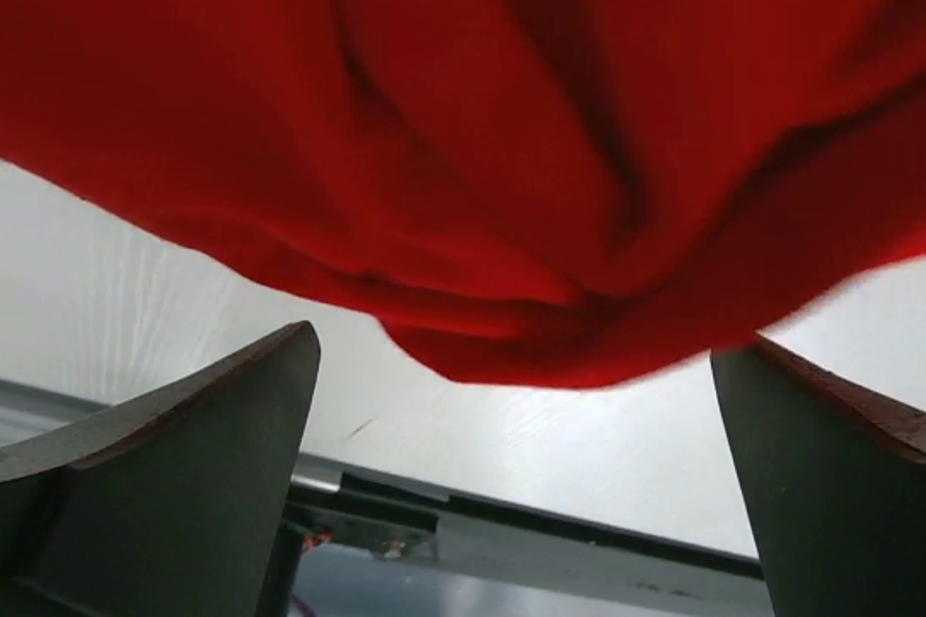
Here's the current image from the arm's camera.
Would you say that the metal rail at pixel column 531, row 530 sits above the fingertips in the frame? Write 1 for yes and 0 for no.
0
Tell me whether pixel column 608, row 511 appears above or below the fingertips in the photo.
below
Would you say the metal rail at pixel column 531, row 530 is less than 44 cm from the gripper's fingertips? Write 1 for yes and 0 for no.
1
